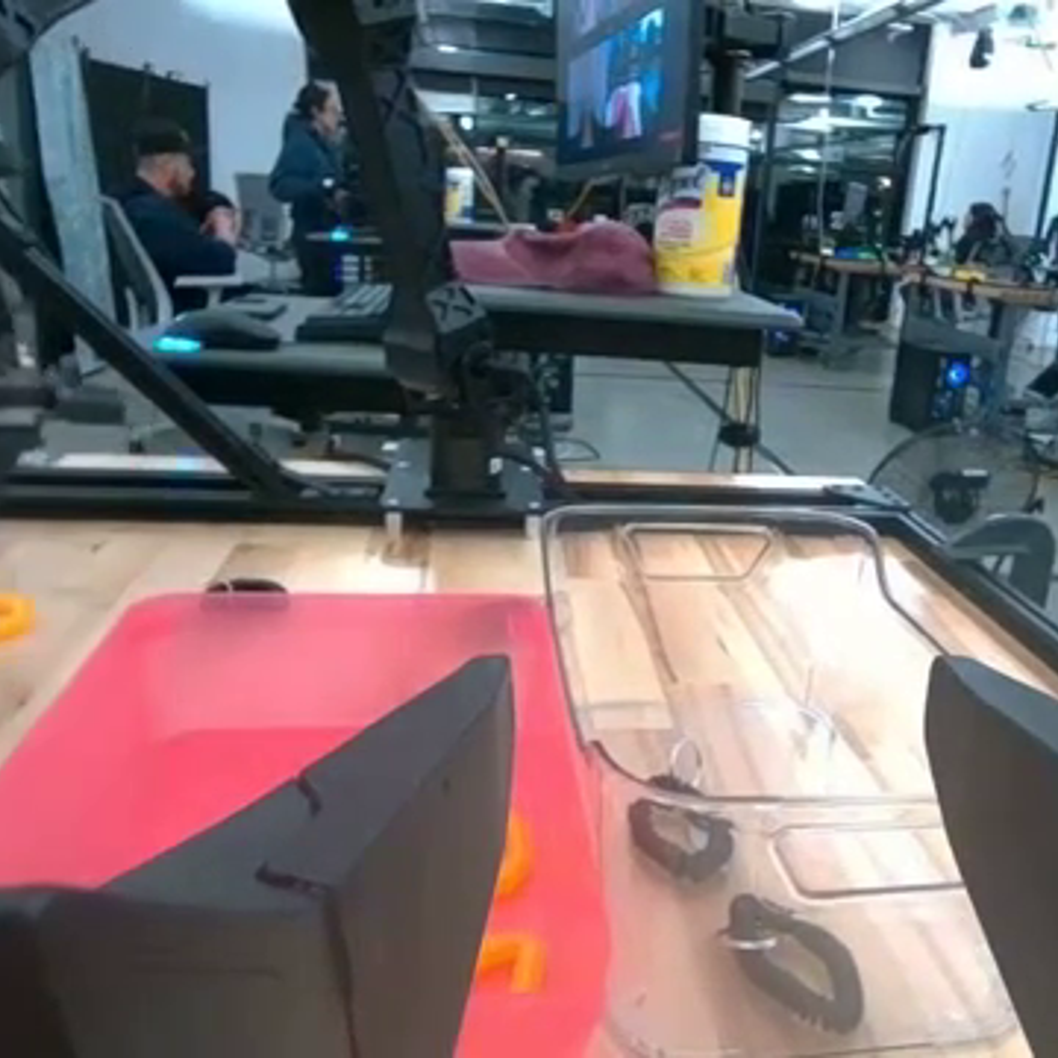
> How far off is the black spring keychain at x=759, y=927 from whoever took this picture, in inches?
14.1 inches
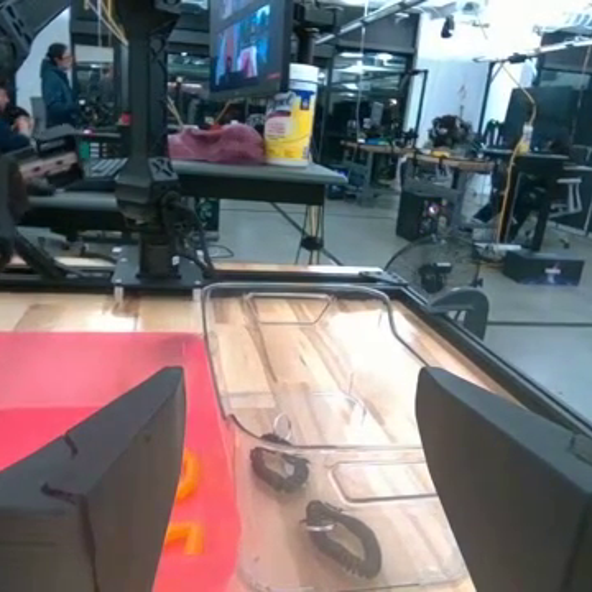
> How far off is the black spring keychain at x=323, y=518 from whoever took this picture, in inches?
14.1 inches
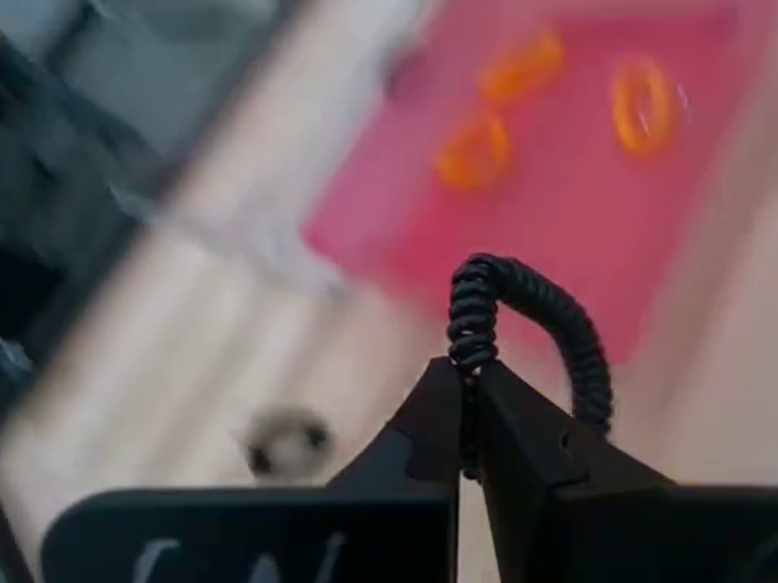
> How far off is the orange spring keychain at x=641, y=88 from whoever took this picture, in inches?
12.1 inches
